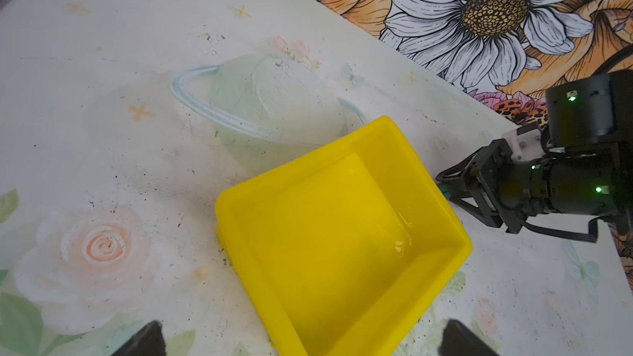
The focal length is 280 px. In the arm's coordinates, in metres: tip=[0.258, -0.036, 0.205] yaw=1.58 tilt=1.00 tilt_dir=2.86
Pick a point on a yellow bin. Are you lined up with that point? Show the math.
Yellow bin: at (305, 162)
Where the gripper would land, going straight down: (214, 338)
Offset right in the picture ≈ 0.052 m
Offset up in the picture ≈ 0.137 m
Picture right, in the arm's axes = (cos(yaw), sin(yaw)) = (cos(1.58), sin(1.58)) = (-0.009, 1.000)
Picture up, in the arm's axes = (-sin(yaw), cos(yaw)) = (-1.000, -0.009)
Move = offset right × picture right + offset up × picture up = 0.052 × (-0.009, 1.000) + 0.137 × (-1.000, -0.009) = (-0.137, 0.051) m
Goal = tip + move = (0.258, -0.036) + (-0.137, 0.051) = (0.121, 0.015) m
Length of the move = √((-0.137)² + 0.051²) = 0.146 m
Lined up (within 0.02 m)? 0.146 ≥ 0.02, so no
